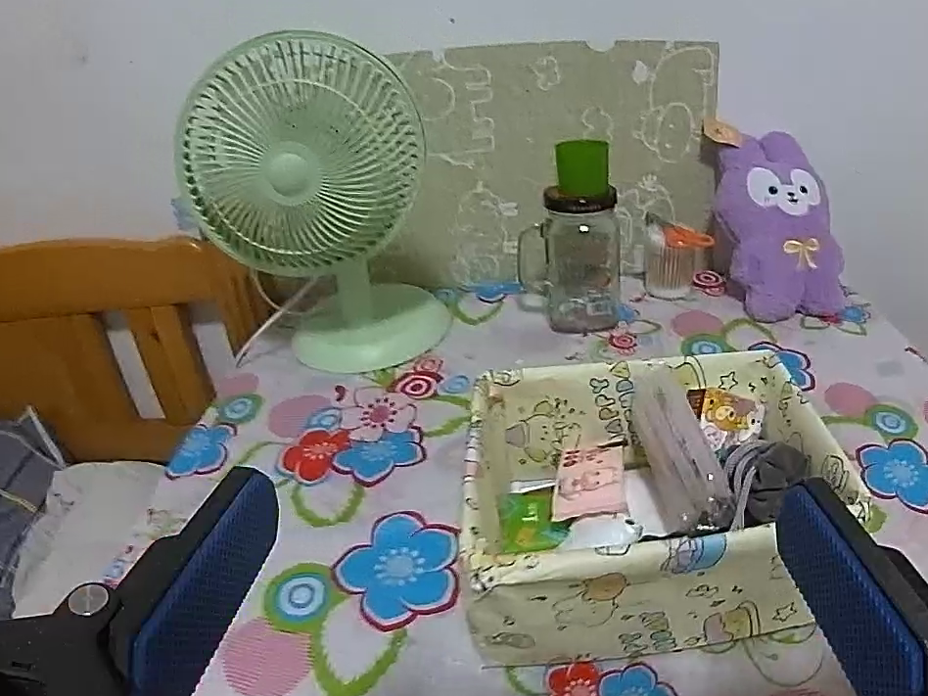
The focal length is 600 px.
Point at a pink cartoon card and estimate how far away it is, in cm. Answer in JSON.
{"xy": [594, 483], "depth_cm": 31.8}
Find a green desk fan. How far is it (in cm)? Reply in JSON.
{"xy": [310, 205], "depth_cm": 45.0}
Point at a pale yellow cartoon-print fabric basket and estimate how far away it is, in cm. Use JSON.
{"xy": [616, 599], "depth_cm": 24.4}
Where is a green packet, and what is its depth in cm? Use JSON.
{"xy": [531, 511], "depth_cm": 33.1}
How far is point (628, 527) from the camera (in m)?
0.286
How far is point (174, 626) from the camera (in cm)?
6.6
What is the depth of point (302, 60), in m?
0.410
